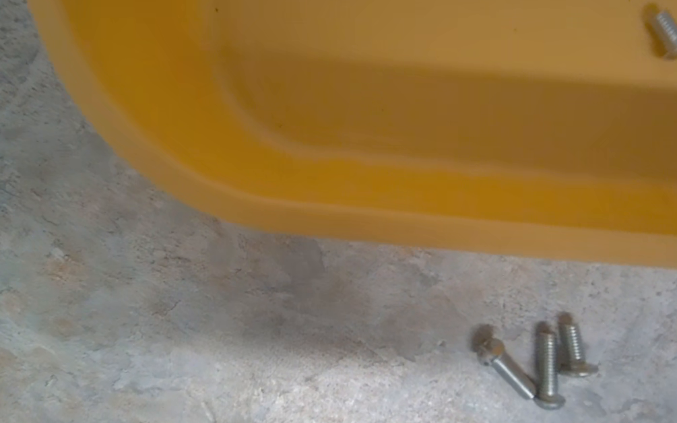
measured depth of the surface at 398,72:
14 centimetres.
distance from camera to the surface at 42,293:
15 centimetres.
the surface at 232,382 camera distance:
15 centimetres.
camera range to the surface at 474,80:
14 centimetres.
distance from camera to the surface at 447,32:
14 centimetres.
